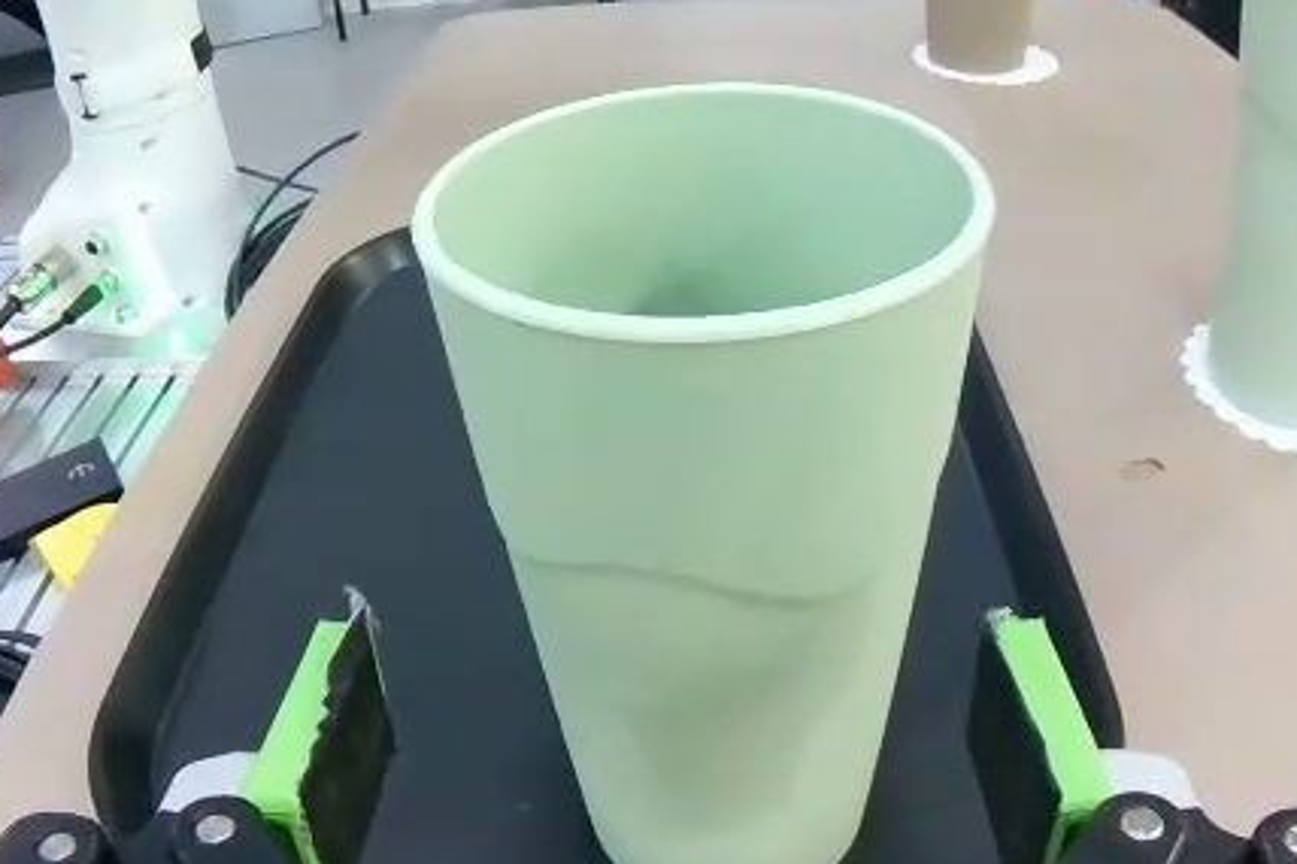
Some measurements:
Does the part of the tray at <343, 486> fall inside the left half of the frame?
yes
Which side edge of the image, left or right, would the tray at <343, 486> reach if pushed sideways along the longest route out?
right
